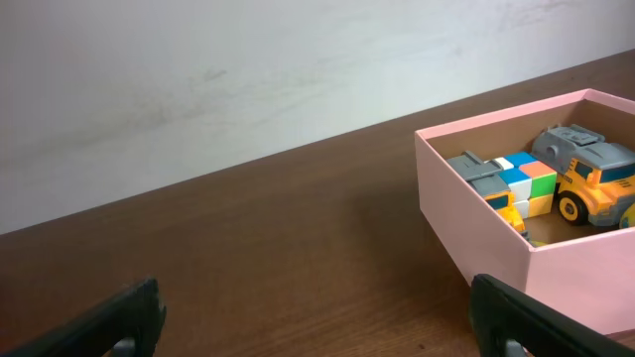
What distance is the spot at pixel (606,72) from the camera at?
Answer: 60.9 centimetres
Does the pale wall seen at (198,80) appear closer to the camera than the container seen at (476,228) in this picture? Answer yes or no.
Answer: No
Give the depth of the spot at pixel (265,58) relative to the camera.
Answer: 54.6 centimetres
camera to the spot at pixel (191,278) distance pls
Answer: 37.1 centimetres
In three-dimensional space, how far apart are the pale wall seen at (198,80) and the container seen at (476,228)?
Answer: 48.3 centimetres
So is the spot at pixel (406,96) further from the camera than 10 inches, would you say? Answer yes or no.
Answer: Yes
